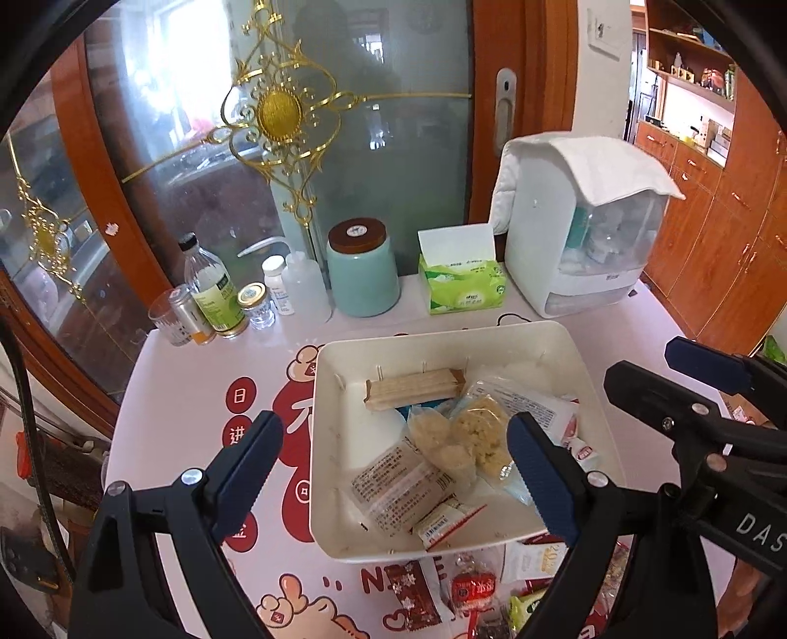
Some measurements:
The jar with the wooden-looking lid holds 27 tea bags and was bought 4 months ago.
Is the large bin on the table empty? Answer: No, there are several packaged items inside it.
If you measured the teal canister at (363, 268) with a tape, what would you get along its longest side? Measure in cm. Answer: ~16.0 cm
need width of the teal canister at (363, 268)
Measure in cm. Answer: ~10.4 cm
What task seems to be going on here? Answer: Sorting packaged snacks with a bin
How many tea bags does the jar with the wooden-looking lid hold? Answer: It holds 27 tea bags.
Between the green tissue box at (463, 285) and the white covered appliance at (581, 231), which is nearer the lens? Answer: the white covered appliance
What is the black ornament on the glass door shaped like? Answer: The ornament on the glass door is gold, not black, and it has a round centre with curling scrollwork around it.
